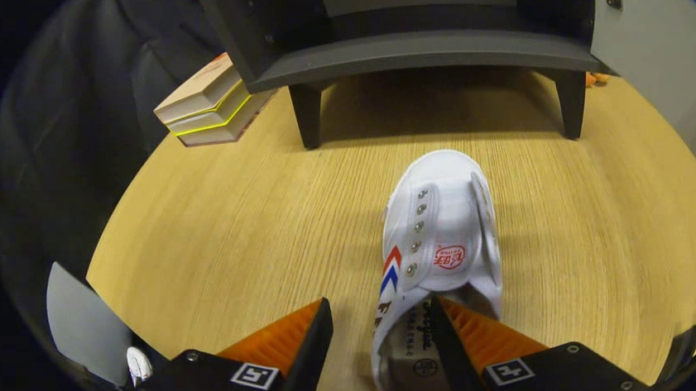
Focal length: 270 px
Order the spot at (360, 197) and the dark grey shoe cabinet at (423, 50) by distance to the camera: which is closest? Looking at the spot at (360, 197) and the dark grey shoe cabinet at (423, 50), what sits nearer the lens is the dark grey shoe cabinet at (423, 50).
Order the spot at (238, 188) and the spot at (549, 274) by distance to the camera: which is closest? Looking at the spot at (238, 188) and the spot at (549, 274), what sits nearer the lens is the spot at (549, 274).
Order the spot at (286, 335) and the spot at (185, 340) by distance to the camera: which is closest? Looking at the spot at (286, 335) and the spot at (185, 340), what sits nearer the lens is the spot at (286, 335).
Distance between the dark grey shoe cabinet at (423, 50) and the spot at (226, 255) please Between the dark grey shoe cabinet at (423, 50) and the spot at (226, 255), the distance is 0.284 m.
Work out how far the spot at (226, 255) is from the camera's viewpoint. From where the picture was taken, the spot at (226, 255) is about 0.256 m away.
